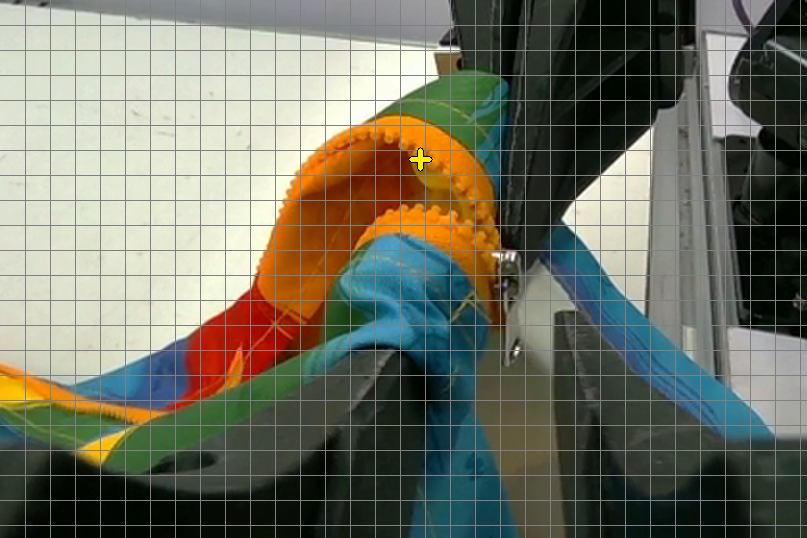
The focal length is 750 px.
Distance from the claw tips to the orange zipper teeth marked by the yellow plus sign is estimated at 3.7 cm.
